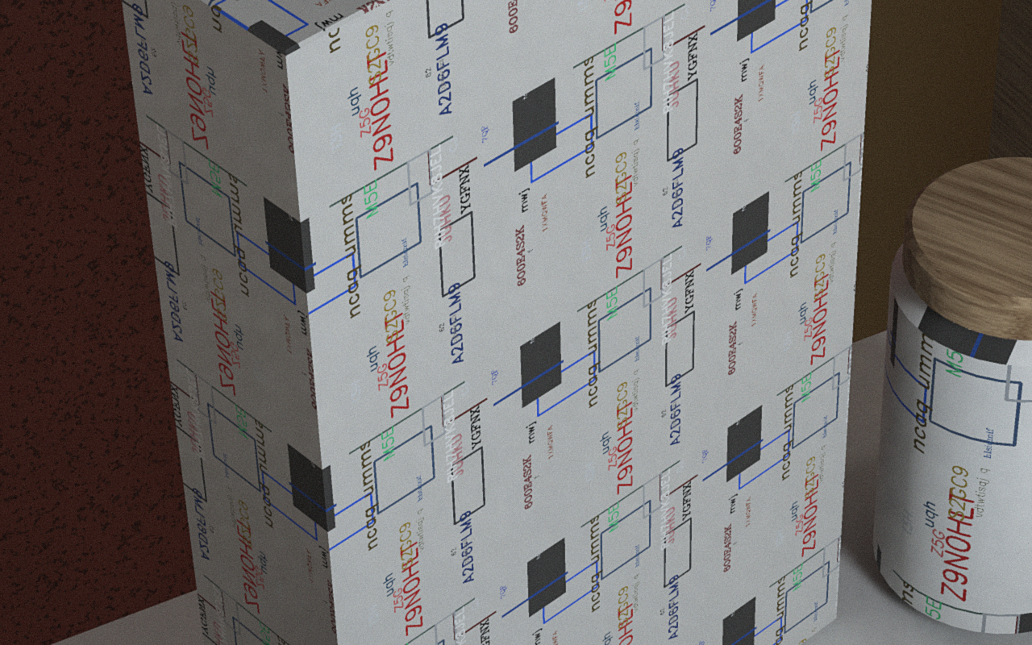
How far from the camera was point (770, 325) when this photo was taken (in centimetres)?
84.0

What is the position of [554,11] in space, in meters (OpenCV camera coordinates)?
(0.009, -0.070, 0.714)

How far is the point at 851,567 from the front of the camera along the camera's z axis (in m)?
0.96

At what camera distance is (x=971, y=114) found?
73.69 inches

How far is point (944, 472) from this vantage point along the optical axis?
898 mm

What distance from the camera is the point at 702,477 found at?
2.799ft

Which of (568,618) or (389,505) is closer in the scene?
(389,505)

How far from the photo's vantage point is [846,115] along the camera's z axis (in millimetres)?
818

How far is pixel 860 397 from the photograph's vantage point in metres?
1.02

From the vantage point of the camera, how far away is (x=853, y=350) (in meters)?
1.04

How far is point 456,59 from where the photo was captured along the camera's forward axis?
2.289ft

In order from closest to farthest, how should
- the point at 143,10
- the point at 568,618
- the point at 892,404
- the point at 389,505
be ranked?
the point at 143,10, the point at 389,505, the point at 568,618, the point at 892,404

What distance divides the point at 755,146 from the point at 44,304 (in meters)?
0.44

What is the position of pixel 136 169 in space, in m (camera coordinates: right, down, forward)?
(-0.137, -0.055, 1.154)

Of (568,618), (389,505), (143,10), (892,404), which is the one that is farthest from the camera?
(892,404)

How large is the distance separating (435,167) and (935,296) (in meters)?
0.21

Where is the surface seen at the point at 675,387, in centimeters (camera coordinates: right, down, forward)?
(4.1, 1.7, 82.2)

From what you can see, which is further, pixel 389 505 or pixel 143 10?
pixel 389 505

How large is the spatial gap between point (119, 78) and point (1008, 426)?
1.274 feet

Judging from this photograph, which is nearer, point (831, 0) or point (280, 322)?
point (280, 322)

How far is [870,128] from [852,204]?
94.0 centimetres

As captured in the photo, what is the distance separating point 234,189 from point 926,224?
24.8cm

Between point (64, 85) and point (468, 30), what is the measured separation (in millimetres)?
446
